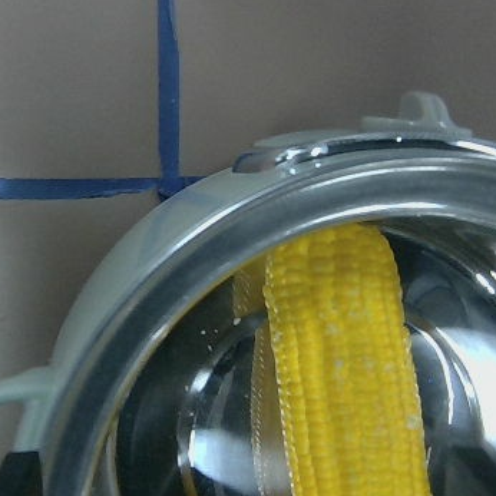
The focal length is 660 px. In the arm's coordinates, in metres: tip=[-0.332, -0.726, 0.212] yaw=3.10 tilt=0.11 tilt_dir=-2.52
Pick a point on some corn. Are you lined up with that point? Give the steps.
Corn: pixel (350, 410)
Spot straight below the gripper: (189, 342)
Gap right in the image ≈ 0.061 m
Gap up in the image ≈ -0.020 m
Image right, in the arm's axes = (cos(yaw), sin(yaw)) = (cos(3.10), sin(3.10)) = (-0.999, 0.042)
Image up, in the arm's axes = (-sin(yaw), cos(yaw)) = (-0.042, -0.999)
Move = gap right * image right + gap up * image up = 0.061 * (-0.999, 0.042) + (-0.020) * (-0.042, -0.999) = (-0.060, 0.023) m
Goal = tip + move = (-0.332, -0.726) + (-0.060, 0.023) = (-0.392, -0.703) m
Length of the move = sqrt((-0.060)^2 + 0.023^2) = 0.064 m
Lined up (within 0.02 m)? 0.064 >= 0.02, so no
